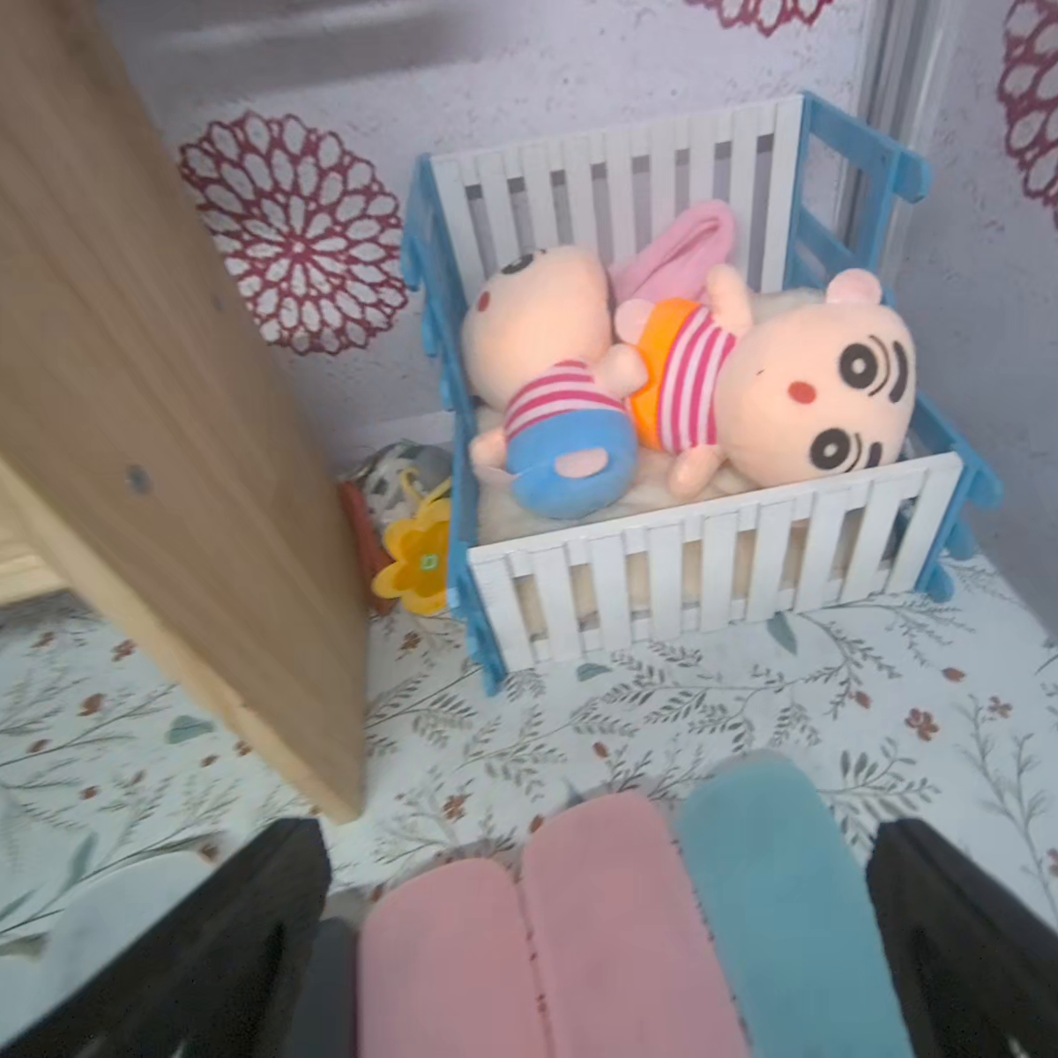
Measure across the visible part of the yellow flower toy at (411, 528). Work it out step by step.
Actual size: about 9.2 cm
Endpoints: (409, 611), (413, 469)
Size in pixels = sqrt((413 - 409)^2 + (611 - 469)^2) = 142 px
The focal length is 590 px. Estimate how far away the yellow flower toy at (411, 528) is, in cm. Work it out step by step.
Distance from the camera = focal length * actual size / size in pixels = 590 * 9.2 / 142 = 38.2 cm
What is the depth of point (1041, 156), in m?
0.346
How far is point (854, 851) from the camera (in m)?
0.296
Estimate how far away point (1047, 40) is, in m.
0.329
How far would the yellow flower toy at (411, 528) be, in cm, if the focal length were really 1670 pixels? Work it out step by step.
Distance from the camera = focal length * actual size / size in pixels = 1670 * 9.2 / 142 = 108.2 cm
